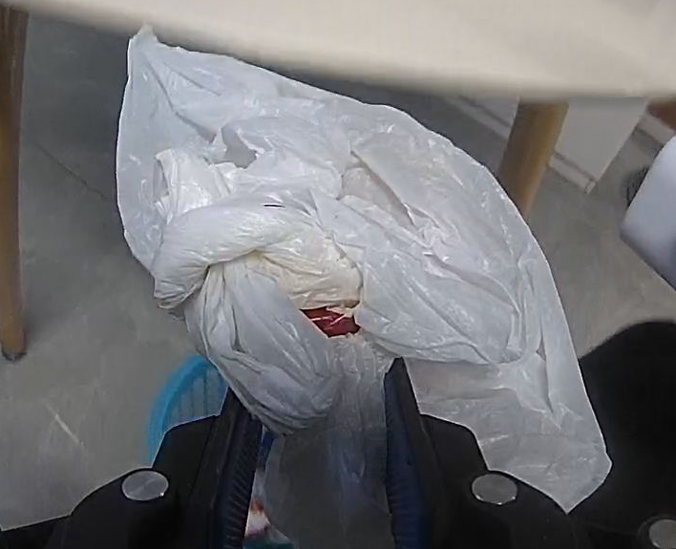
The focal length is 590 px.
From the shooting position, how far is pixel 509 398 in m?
0.130

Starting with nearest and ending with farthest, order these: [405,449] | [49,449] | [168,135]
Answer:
[405,449] < [168,135] < [49,449]

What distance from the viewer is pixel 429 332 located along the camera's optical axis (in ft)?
0.405

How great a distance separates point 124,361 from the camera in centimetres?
80.3

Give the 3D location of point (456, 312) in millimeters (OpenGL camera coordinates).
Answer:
(26, -8, -126)

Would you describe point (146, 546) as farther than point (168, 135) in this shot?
No

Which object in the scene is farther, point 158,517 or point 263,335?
point 263,335

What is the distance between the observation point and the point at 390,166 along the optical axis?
13.2 centimetres

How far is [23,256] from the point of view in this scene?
0.860 metres

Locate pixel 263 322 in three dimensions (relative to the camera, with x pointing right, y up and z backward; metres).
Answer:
(-0.014, -0.009, -0.111)

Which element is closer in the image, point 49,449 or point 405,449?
point 405,449

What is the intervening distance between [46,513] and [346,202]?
2.336 ft

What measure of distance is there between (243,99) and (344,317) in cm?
5.6

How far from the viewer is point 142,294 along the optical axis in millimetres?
880

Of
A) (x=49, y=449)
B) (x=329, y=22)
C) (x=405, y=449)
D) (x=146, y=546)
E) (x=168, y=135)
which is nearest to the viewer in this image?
(x=146, y=546)

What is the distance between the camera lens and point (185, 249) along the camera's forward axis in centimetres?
11.3

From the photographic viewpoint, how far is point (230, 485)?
0.090 m

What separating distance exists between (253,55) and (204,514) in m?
0.146

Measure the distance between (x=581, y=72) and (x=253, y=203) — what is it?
0.169 m

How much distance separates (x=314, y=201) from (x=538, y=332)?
6.3 cm

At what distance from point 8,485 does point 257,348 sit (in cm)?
72.4

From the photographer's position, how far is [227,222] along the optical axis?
0.113m

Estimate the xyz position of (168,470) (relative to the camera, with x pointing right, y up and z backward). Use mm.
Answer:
(-28, -33, -91)
